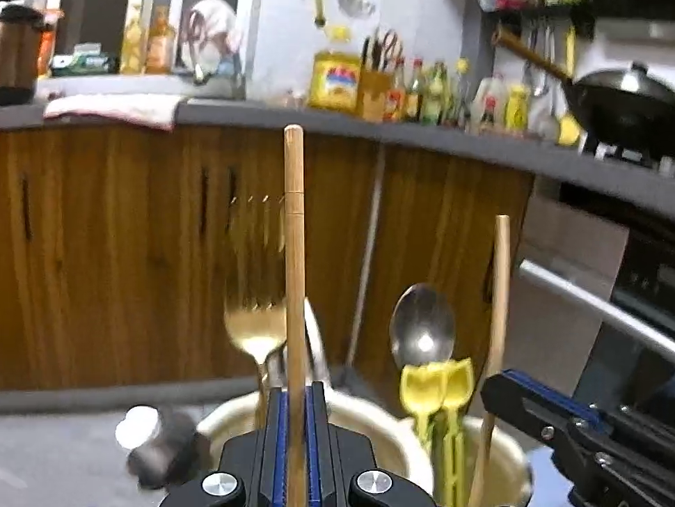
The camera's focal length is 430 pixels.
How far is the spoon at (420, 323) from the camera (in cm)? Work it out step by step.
Real span ~ 4.2 cm
Endpoints: (413, 284), (428, 362)
Span in pixels = sqrt((428 - 413)**2 + (362 - 284)**2) = 79 px
Depth = focal length * real span / span in pixels = 430 * 4.2 / 79 = 22.9 cm
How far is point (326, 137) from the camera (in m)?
0.959
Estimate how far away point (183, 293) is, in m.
0.991
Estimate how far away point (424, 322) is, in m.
0.216
